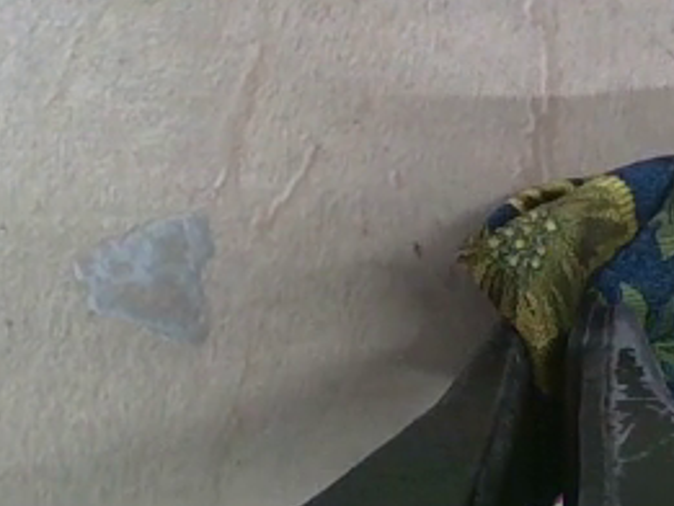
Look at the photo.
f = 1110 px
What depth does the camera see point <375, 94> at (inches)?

6.0 in

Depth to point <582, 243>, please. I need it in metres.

0.141 m

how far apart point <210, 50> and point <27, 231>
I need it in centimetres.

3.1 cm

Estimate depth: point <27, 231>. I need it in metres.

0.152 m

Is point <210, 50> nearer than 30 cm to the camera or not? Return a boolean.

True

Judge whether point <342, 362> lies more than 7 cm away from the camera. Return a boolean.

True

